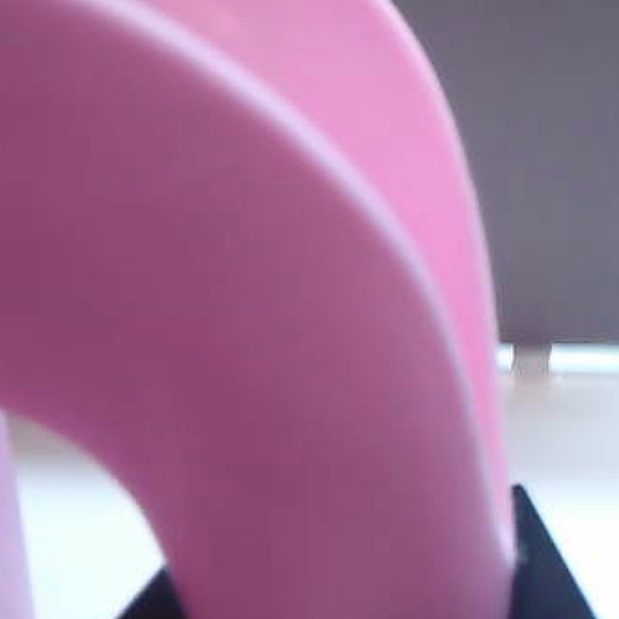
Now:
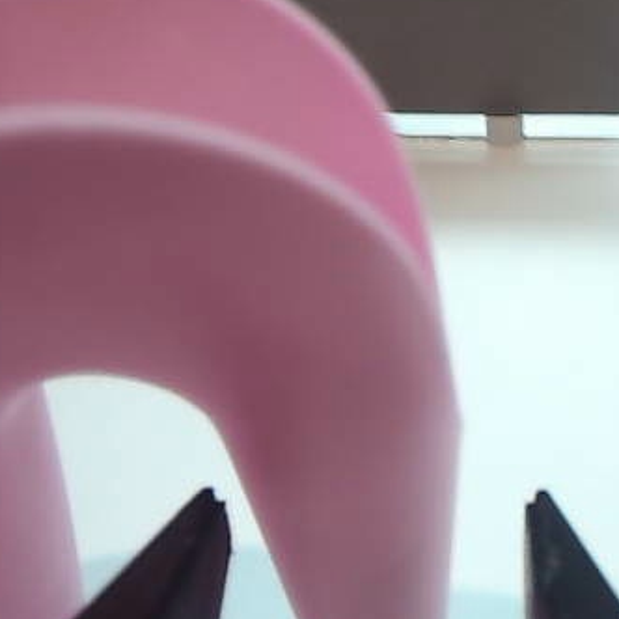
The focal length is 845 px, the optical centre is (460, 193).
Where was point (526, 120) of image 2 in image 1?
[555, 350]
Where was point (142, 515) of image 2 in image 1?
out of view
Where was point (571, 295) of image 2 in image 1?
[605, 568]
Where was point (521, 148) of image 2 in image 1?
[549, 383]
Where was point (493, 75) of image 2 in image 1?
[518, 314]
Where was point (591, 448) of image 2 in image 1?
out of view
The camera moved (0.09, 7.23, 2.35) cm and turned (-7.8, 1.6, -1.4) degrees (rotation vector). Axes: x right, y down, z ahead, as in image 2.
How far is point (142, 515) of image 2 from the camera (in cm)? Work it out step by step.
Same point in image 1: out of view, so can't triangulate
Estimated depth ~ 29.8 cm
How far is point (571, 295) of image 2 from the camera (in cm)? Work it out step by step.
Same point in image 1: (605, 568)
Lens distortion: small
Corrected for the turn = (605, 568) rotated by (7.8, -1.6, 1.4) degrees = (567, 439)
Shift in y = 439 - 295 = 144 px
Pixels from centre = 439 - 193 = 246 px
Depth = (focal length * move down - pixels from centre * move ahead) / shift = (845 * 7.23 - 246 * 2.35) / 144 = (6109.35 - 578.1) / 144 = 5531.25 / 144 = 38.4 cm
